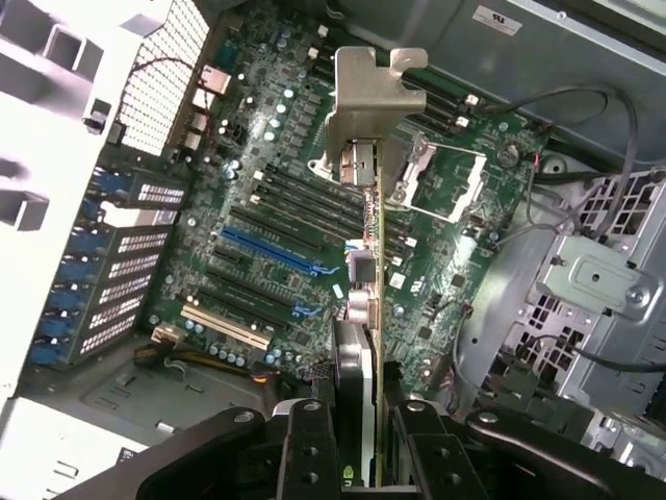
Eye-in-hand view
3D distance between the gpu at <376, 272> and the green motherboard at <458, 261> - 26.6 centimetres
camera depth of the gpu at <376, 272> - 14.2 centimetres
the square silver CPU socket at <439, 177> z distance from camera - 37.9 centimetres
